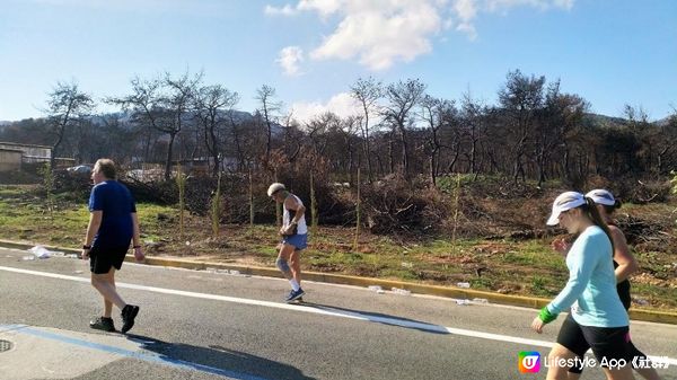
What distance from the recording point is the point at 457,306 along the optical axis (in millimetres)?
7965

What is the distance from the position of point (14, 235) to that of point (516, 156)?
42.9 m

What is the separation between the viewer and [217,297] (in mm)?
8078

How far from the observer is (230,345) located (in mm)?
5617

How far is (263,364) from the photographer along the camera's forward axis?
5.06 metres

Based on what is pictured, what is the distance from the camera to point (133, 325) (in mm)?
6211

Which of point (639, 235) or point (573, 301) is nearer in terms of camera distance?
point (573, 301)

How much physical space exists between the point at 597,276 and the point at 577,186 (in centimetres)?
3544

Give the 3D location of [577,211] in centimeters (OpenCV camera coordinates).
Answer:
(150, 13, 341)

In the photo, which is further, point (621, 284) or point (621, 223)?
point (621, 223)

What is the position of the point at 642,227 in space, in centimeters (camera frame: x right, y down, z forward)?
(823, 101, 1471)

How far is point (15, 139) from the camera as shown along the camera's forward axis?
261ft

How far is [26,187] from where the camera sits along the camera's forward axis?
117 feet

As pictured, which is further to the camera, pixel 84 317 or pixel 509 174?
pixel 509 174

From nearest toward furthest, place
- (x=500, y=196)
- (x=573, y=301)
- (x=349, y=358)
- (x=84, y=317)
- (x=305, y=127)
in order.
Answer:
1. (x=573, y=301)
2. (x=349, y=358)
3. (x=84, y=317)
4. (x=500, y=196)
5. (x=305, y=127)

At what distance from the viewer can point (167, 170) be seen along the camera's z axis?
3266cm

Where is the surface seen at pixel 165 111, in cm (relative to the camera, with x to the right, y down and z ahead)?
(-1437, -656, 4512)

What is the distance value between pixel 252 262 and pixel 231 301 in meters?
3.41

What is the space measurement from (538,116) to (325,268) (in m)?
43.3

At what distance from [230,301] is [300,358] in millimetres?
2773

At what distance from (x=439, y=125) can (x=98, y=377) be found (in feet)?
159

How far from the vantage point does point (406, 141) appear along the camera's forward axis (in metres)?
50.8

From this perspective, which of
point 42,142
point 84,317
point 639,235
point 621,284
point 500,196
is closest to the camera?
point 621,284
